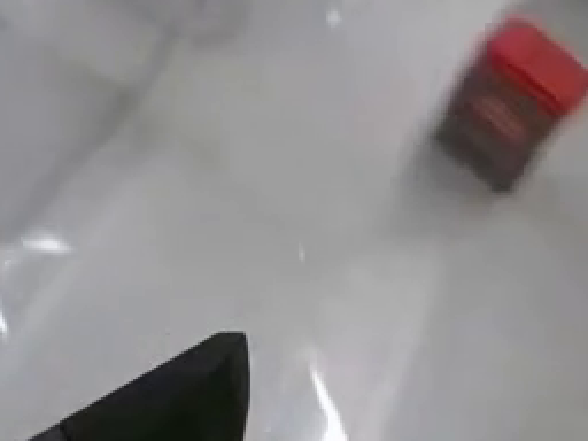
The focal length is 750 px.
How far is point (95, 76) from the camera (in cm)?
41.5
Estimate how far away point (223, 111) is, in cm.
43.1
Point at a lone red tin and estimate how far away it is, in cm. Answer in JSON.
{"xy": [517, 95], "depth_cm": 41.6}
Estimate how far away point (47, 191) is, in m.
0.372
